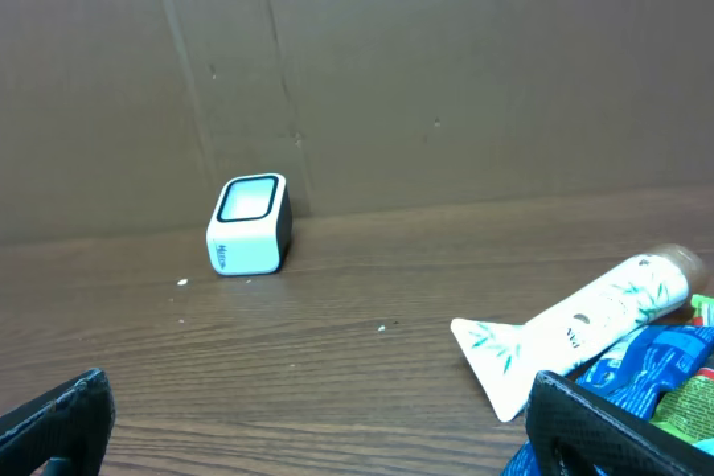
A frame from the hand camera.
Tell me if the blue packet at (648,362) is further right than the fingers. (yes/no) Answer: Yes
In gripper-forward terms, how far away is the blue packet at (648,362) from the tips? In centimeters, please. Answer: About 13.3 cm
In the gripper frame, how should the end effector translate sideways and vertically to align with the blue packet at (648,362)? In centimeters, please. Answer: Right by 20.1 cm; down by 10.6 cm
